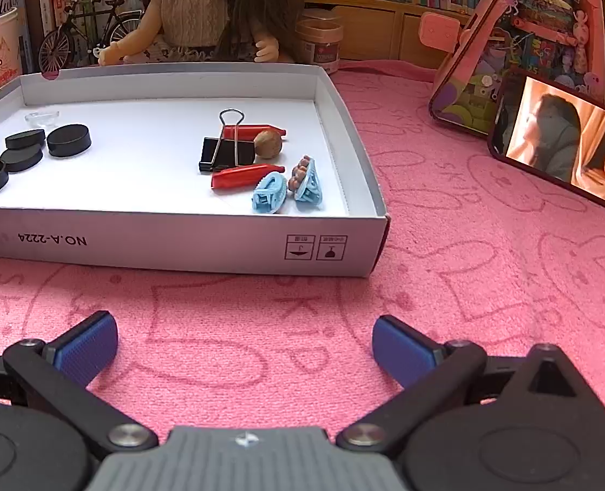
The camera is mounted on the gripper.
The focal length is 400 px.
<question>How far away does the spot at pixel (x=383, y=250) sit from the point where this was shot (centimeters)? A rough figure will do.</question>
<answer>21 cm or so.</answer>
<question>Estimate the distance between the camera and the spot at pixel (x=267, y=420). Measure in centimeters. A rough figure will do.</question>
<answer>That's 14 cm.</answer>
<question>From the spot at pixel (x=356, y=85), how far is the spot at pixel (x=506, y=353) (centimeters)? A rough figure will do.</question>
<answer>They're about 35 cm apart.</answer>
<question>How far does the spot at pixel (x=482, y=77) lie from the point of view of this shot (centimeters)? A rough figure will do.</question>
<answer>The spot at pixel (x=482, y=77) sits about 32 cm away.</answer>
<question>If I'm looking through this camera, how far away is the spot at pixel (x=561, y=5) (centimeters)? A rough figure will do.</question>
<answer>Close to 26 cm.</answer>
<question>How far from the camera would you say the spot at pixel (x=506, y=353) is (centimeters)? A rough figure will do.</question>
<answer>The depth is 17 cm.</answer>
